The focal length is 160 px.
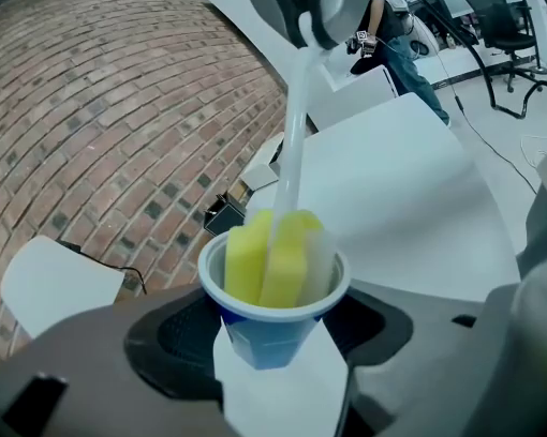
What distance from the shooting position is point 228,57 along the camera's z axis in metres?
0.634

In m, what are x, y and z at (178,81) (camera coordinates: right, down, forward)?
(-0.367, -0.519, 0.439)

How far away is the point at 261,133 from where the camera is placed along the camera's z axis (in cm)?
74.0

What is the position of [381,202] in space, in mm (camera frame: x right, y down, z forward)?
(177, -22, 239)

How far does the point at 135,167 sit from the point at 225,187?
30.0cm

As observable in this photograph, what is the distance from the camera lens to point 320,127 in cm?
109.1

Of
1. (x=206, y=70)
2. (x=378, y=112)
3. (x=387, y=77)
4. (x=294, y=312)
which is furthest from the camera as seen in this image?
(x=387, y=77)

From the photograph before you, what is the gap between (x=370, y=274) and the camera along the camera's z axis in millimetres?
191

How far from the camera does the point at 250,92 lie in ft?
2.367

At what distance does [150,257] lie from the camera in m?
0.368

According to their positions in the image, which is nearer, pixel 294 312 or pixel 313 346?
pixel 294 312

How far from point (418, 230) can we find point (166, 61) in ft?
2.995

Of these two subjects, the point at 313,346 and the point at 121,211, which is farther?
the point at 121,211

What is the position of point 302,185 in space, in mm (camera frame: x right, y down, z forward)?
(80, -87, 426)

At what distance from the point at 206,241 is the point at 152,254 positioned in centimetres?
16.3

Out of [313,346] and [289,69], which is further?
[289,69]

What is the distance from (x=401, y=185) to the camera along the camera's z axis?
227 mm

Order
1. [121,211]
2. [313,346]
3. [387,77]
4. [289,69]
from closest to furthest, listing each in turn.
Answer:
[313,346] → [121,211] → [387,77] → [289,69]

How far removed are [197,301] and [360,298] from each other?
0.282 ft

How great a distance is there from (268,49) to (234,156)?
0.847 m

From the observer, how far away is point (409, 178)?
0.223 meters

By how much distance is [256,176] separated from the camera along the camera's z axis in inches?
22.00

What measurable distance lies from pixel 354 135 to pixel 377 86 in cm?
75.9
